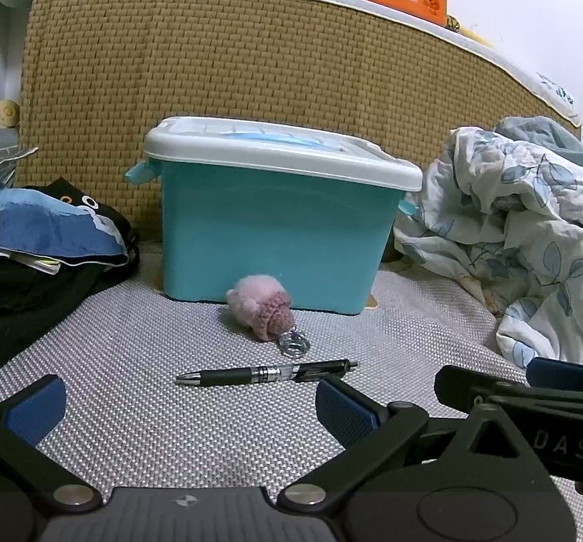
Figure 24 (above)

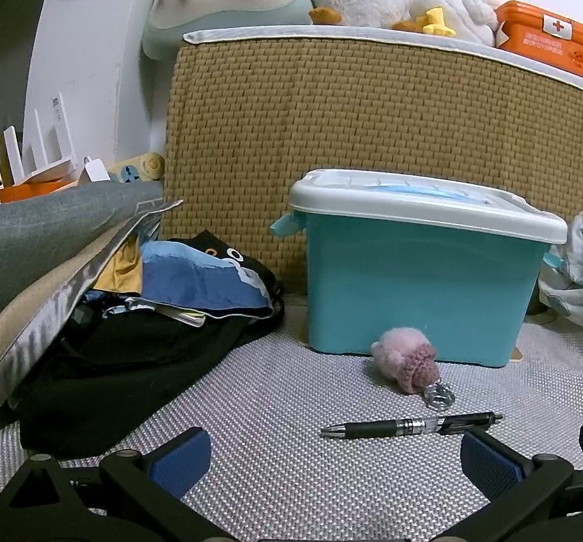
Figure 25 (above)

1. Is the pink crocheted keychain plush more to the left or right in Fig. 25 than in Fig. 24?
Right
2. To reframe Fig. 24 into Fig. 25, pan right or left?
Left
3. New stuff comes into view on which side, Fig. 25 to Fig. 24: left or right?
Right
